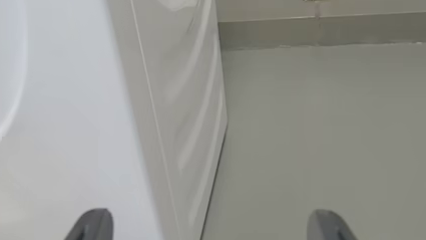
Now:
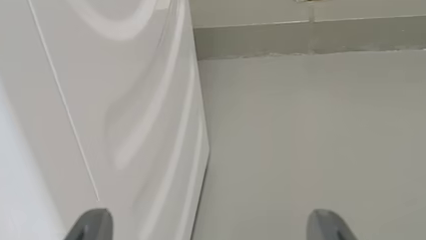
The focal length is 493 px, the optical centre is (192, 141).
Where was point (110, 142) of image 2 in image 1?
[163, 79]
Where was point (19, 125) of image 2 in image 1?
[117, 44]
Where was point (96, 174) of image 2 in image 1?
[155, 98]
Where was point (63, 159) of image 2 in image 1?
[138, 78]
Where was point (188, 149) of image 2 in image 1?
[213, 111]
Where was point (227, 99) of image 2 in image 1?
[243, 83]
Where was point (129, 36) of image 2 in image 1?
[176, 5]
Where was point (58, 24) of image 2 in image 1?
out of view
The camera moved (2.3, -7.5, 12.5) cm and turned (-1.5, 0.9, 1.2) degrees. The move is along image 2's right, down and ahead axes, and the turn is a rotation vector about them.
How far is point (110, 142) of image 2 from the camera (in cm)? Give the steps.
In image 1: (163, 79)
Lens distortion: small
Without the rotation = (163, 79) rotated by (1.5, -0.9, -1.2) degrees = (154, 66)
Shift in y = 66 − 142 = -76 px
Pixels from centre = 66 − 141 = -75 px
Depth = (focal length × move down − pixels from centre × move ahead) / shift = (493 × (-7.5) − (-75) × 12.5) / (-76) = (-3697.5 − (-937.5)) / (-76) = -2760 / (-76) = 36.3 cm
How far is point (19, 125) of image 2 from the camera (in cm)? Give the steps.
In image 1: (117, 44)
Lens distortion: small
Without the rotation = (117, 44) rotated by (1.5, -0.9, -1.2) degrees = (106, 32)
Shift in y = 32 − 125 = -93 px
Pixels from centre = 32 − 141 = -109 px
Depth = (focal length × move down − pixels from centre × move ahead) / shift = (493 × (-7.5) − (-109) × 12.5) / (-93) = (-3697.5 − (-1362.5)) / (-93) = -2335 / (-93) = 25.1 cm
